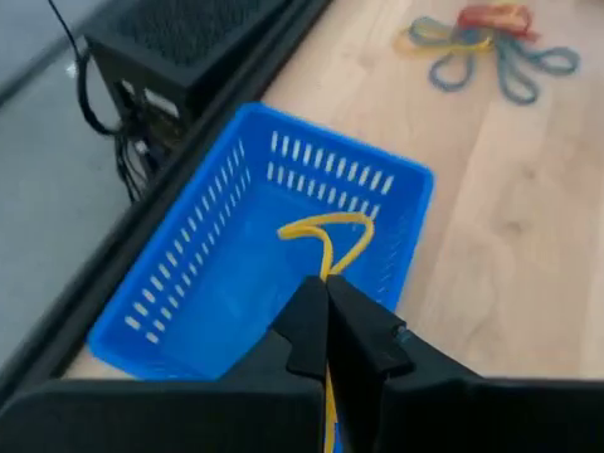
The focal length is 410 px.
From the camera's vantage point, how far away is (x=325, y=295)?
0.302ft

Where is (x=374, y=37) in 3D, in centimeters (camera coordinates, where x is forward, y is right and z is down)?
(34.6, 6.1, -16.0)

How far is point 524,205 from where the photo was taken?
27.9 centimetres

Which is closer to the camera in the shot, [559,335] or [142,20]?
[559,335]

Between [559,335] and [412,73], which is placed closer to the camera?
[559,335]

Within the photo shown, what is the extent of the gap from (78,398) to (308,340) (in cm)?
4.2

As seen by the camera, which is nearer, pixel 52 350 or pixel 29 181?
pixel 52 350

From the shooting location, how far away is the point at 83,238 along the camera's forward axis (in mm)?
1123

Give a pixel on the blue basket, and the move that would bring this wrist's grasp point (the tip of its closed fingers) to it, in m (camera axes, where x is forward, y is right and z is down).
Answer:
[218,272], offset (0.123, -0.055, 0.006)

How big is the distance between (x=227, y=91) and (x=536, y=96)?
0.243 metres

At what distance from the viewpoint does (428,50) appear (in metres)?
0.344

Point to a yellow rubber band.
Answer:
(322,237)

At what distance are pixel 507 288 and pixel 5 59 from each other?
70.42 inches

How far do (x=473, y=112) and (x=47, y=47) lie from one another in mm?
1670

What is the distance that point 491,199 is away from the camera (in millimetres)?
279

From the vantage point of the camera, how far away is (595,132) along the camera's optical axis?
1.037 feet

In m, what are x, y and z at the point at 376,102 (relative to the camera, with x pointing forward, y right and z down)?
(0.312, 0.057, -0.094)

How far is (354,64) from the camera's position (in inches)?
12.95

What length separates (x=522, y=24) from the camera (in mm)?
367
